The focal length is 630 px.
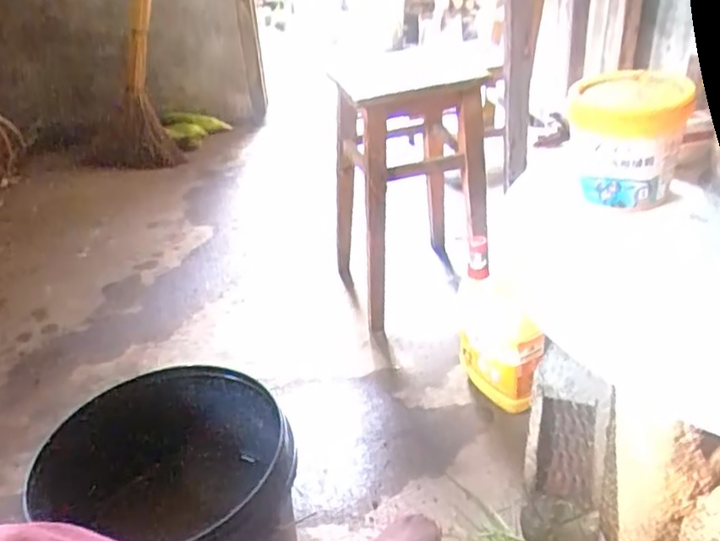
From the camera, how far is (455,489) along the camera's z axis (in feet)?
2.916

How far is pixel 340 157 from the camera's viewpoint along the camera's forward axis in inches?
51.59

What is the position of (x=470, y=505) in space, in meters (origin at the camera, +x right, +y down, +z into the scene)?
(0.152, 0.323, 0.866)

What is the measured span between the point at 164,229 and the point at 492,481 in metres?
1.396

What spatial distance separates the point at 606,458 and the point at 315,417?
467mm

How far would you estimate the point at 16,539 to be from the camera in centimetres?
37.7

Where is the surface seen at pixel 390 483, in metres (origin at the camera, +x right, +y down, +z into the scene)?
(0.044, 0.305, 0.900)

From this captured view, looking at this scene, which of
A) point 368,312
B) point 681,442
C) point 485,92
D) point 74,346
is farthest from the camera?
point 74,346

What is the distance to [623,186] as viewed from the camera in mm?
649

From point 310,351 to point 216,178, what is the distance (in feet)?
4.017

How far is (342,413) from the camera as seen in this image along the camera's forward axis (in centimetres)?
103.5

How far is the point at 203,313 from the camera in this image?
53.99 inches

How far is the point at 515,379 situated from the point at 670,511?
334 millimetres

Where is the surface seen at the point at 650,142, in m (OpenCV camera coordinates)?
(0.289, -0.127, 0.626)

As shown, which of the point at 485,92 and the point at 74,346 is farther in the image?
the point at 74,346

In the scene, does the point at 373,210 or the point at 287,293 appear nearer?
the point at 373,210

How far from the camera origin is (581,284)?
782 mm

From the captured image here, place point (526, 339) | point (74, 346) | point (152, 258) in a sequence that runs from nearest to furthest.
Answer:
point (526, 339) < point (74, 346) < point (152, 258)

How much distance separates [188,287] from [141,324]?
13.6cm

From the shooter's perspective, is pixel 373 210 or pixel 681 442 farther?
pixel 373 210

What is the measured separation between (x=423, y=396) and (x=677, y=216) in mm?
541

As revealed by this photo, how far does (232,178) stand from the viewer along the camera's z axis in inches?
88.50

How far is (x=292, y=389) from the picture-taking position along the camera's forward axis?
1106 mm
